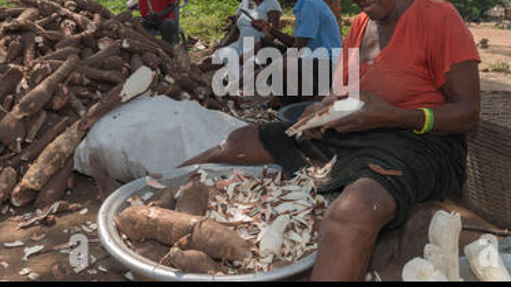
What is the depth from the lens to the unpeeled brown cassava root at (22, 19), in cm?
266.8
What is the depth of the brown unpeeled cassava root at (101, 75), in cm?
252.1
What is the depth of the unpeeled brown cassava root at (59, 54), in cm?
256.2
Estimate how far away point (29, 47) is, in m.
2.644
